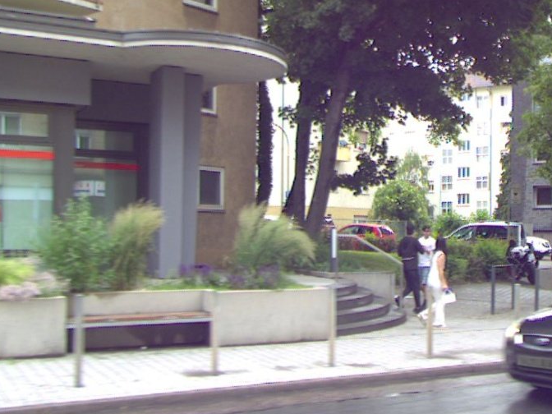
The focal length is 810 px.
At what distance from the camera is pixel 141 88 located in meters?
17.3

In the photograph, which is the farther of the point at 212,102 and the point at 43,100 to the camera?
the point at 212,102

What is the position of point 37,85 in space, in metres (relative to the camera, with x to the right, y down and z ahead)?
(-4.11, -2.02, 14.76)

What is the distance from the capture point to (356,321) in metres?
13.1

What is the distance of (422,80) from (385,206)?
30.1 meters

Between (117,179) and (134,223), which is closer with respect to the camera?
(134,223)

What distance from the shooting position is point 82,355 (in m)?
10.3

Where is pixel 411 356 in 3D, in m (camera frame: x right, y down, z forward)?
(1.72, 1.81, 10.02)

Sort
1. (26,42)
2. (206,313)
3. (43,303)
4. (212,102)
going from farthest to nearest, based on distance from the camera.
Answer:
(212,102)
(26,42)
(206,313)
(43,303)

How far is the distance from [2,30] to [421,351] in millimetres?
8432

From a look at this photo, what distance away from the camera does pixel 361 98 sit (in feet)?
72.4

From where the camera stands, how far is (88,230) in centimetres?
1179

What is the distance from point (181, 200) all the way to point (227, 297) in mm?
4737

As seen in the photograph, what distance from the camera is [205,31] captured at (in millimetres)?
14128

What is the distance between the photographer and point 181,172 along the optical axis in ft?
52.6

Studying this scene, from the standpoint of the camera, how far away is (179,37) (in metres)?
14.0

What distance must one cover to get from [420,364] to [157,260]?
23.0 feet

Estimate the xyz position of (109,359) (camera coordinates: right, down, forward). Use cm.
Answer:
(-196, 176, 998)

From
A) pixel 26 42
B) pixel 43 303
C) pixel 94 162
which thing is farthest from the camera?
pixel 94 162

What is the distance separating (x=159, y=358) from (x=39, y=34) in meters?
6.49

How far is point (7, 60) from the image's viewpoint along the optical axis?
573 inches

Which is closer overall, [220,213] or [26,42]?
[26,42]

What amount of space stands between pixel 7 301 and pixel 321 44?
12.6 metres
